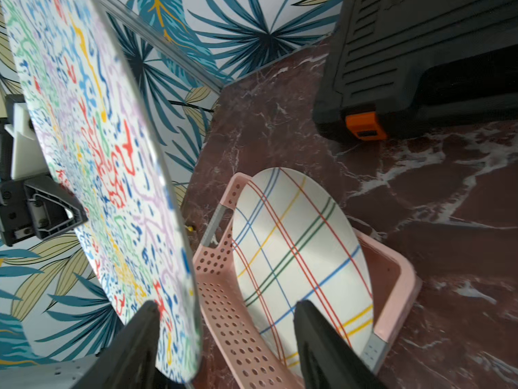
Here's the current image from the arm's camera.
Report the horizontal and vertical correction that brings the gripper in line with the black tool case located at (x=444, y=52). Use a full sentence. Along its own axes, the gripper should go toward the black tool case by 8.7 inches right and 3.6 inches up.
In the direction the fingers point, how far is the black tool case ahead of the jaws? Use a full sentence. Moving straight along its axis, the tool tip reaches the level of the black tool case after 8.0 inches.
